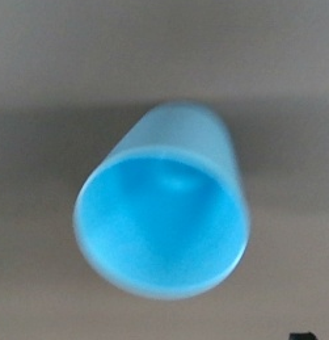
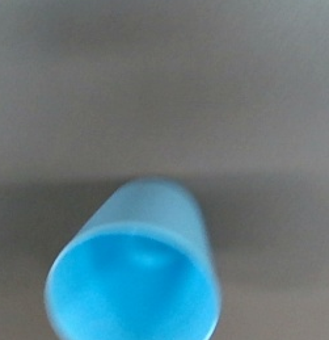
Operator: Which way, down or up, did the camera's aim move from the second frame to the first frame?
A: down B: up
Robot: A
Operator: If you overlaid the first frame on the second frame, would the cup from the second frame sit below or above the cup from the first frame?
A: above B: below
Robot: B
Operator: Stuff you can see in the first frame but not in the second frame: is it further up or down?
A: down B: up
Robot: A
